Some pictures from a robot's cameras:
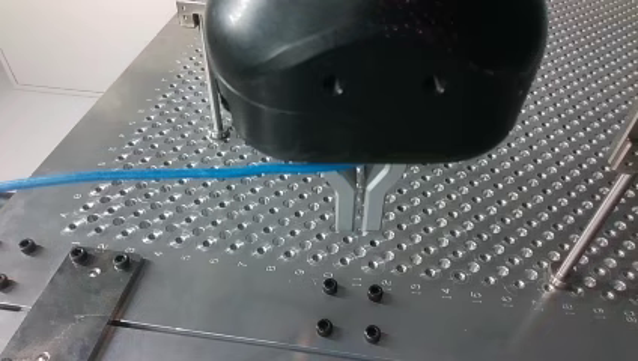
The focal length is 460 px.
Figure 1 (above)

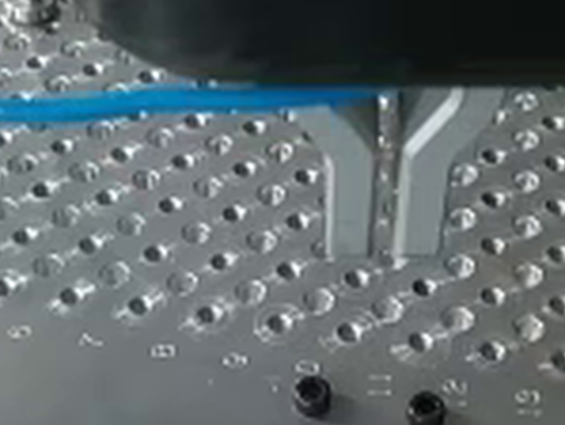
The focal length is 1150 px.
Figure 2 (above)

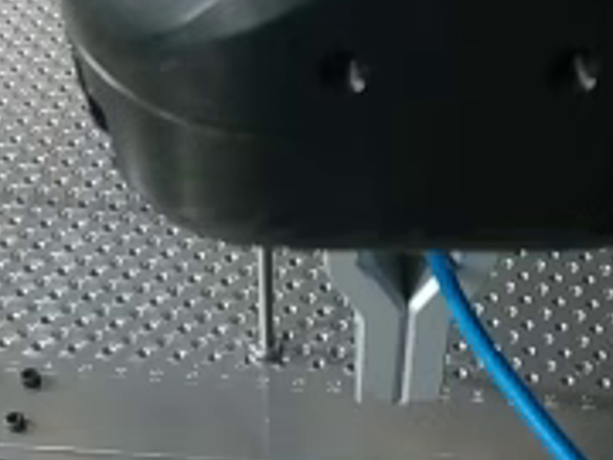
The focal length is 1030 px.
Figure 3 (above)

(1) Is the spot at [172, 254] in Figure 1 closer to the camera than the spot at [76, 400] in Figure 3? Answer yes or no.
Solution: yes
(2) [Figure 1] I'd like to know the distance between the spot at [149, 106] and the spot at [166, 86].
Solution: 3.8 cm
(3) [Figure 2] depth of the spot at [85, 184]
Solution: 36.3 cm
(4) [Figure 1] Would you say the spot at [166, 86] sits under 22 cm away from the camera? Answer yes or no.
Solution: no
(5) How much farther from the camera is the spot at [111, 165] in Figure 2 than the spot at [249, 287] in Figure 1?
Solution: 6.5 cm
